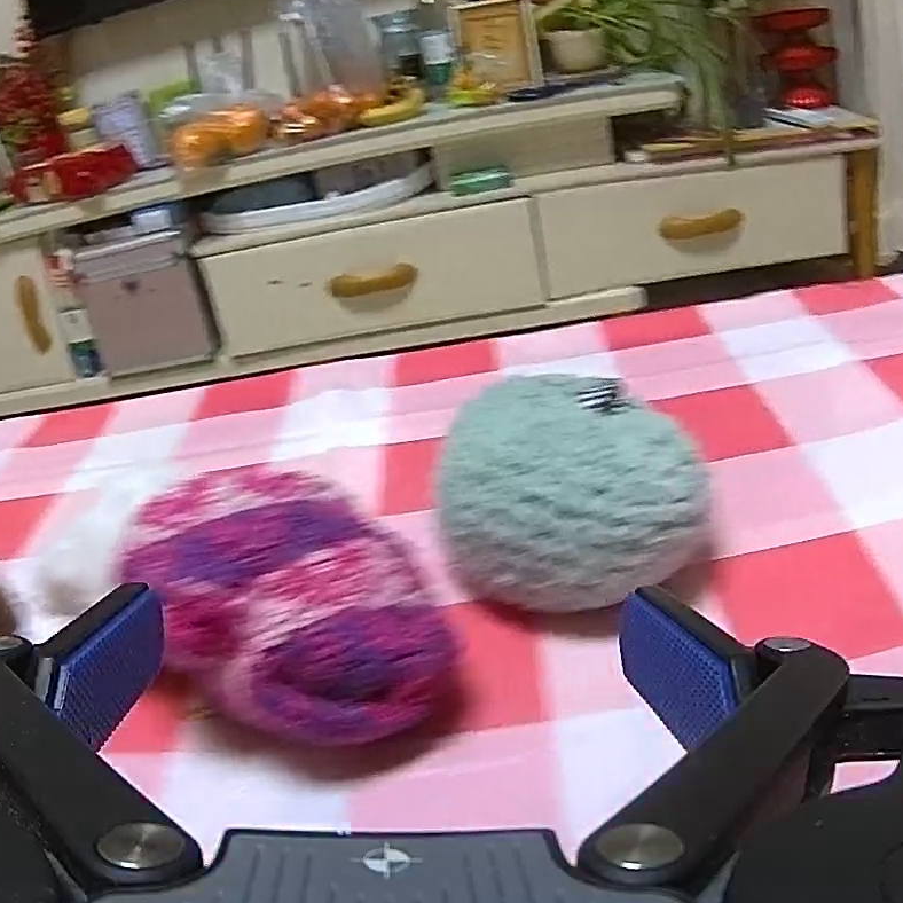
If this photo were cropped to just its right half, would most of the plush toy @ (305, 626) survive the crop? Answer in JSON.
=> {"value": "no"}
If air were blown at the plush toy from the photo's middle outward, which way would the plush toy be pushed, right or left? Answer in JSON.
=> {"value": "left"}
